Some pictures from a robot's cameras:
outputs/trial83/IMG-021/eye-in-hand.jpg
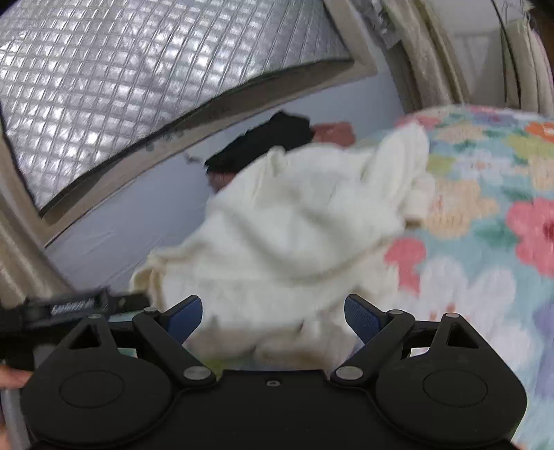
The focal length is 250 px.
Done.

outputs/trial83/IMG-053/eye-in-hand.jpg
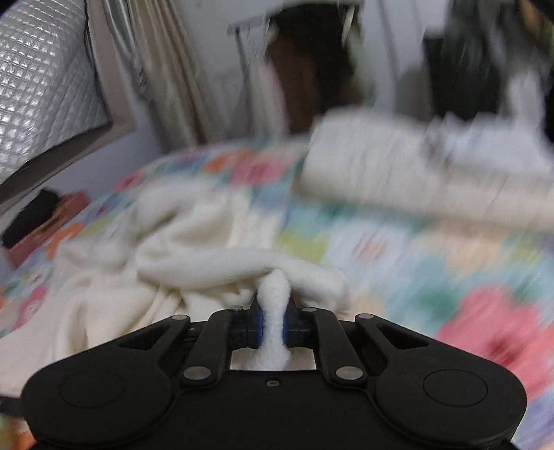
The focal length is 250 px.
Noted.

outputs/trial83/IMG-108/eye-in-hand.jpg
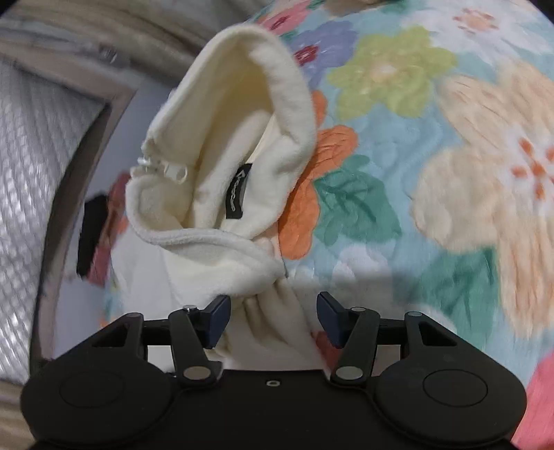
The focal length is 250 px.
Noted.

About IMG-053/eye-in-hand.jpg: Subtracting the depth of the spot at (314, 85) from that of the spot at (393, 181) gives -22.9 inches.
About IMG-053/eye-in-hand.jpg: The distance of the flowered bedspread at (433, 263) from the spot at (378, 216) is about 5.0 inches.
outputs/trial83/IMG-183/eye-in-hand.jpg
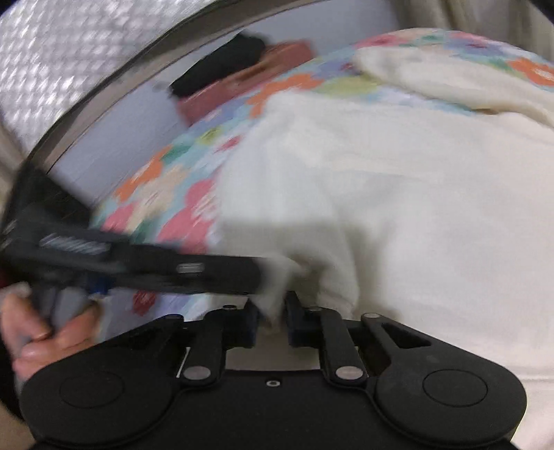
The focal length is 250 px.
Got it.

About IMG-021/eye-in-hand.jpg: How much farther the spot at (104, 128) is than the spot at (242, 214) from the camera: 13.2 inches.
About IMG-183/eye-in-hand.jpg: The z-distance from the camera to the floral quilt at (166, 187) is 17.2 inches.
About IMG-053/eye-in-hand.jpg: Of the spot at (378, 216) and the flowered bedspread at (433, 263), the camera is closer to the flowered bedspread at (433, 263).
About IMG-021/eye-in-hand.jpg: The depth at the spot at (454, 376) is 1.9 inches.
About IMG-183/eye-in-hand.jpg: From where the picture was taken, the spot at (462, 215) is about 5.5 inches away.
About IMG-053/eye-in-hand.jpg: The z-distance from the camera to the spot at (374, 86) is 35.9 inches.
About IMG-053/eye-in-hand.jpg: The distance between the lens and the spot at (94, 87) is 39.1 inches.
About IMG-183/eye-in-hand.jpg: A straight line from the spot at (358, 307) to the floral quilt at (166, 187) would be 16.1 inches long.
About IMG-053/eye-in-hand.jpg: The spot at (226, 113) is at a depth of 60.1 inches.
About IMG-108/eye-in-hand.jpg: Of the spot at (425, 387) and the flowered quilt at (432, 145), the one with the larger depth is the flowered quilt at (432, 145).
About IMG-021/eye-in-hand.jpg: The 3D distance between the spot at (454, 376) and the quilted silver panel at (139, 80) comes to 37.2 inches.
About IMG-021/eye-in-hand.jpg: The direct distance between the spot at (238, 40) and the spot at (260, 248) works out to 34.5 inches.
